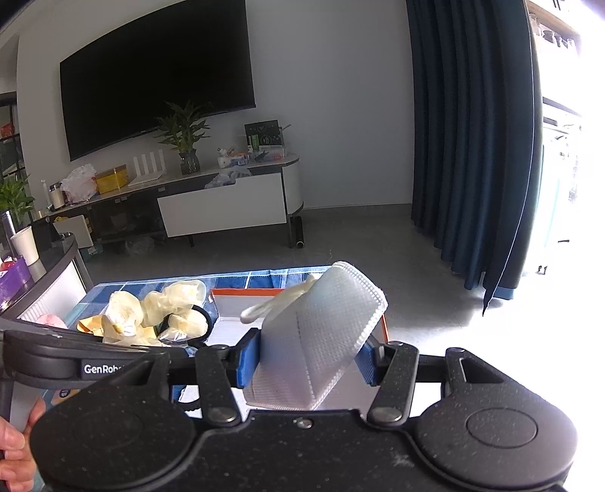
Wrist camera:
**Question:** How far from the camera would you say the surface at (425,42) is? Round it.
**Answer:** About 0.94 m

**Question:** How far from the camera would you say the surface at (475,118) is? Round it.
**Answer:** About 0.75 m

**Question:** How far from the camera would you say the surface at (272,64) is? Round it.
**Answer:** About 1.24 m

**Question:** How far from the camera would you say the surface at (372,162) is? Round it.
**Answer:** About 1.53 m

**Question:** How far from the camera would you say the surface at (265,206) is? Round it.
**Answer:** About 1.21 m

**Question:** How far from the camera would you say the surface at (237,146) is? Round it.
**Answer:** About 1.46 m

